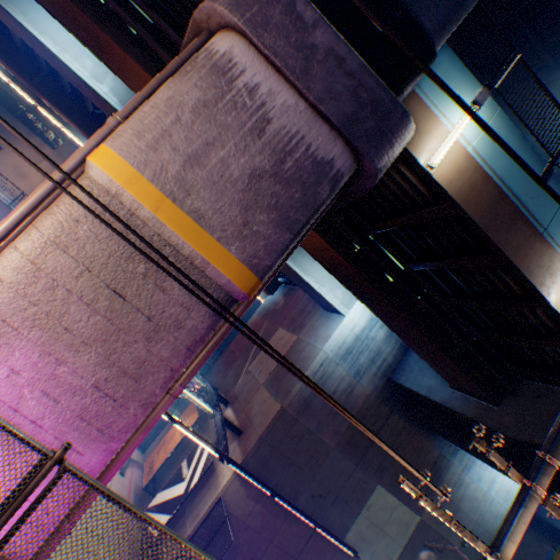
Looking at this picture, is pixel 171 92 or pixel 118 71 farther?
pixel 118 71

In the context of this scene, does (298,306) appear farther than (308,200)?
Yes

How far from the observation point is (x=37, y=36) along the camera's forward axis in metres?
12.6

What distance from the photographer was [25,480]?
3563 mm

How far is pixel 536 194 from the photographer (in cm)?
872

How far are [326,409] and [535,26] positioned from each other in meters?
22.1

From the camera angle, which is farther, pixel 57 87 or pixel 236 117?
pixel 57 87

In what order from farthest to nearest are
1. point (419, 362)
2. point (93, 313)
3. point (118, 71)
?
point (419, 362), point (118, 71), point (93, 313)

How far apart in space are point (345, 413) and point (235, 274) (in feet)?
8.67

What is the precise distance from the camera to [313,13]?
19.3 ft

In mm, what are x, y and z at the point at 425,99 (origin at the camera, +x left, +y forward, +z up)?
(-3121, 7668, 3917)

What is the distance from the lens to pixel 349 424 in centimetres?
1751

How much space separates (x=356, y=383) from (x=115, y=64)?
1568 cm

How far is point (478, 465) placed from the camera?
20.0 metres

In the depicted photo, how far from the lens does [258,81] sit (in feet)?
18.8

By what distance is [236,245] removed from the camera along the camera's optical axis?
18.8 feet

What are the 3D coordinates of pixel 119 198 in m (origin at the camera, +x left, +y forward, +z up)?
(2.36, 5.20, 1.20)

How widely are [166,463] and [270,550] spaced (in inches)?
322

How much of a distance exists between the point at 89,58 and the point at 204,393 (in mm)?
16296

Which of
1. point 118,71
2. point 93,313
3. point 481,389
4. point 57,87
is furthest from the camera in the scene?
point 57,87

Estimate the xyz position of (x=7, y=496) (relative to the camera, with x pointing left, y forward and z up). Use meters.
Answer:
(2.54, 3.52, -1.99)

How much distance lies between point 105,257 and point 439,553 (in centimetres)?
2201

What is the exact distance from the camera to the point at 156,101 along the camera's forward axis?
533 cm
